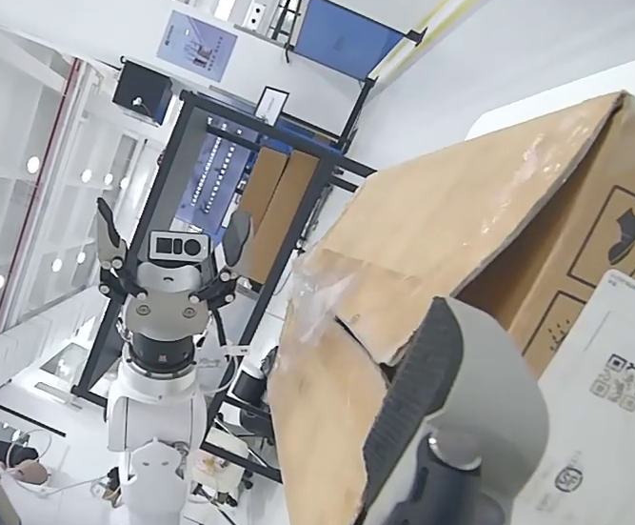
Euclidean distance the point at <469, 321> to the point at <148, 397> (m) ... 0.370
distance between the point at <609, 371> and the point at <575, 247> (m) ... 0.049
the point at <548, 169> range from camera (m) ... 0.187
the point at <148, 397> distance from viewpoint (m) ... 0.397
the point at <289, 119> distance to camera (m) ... 4.382
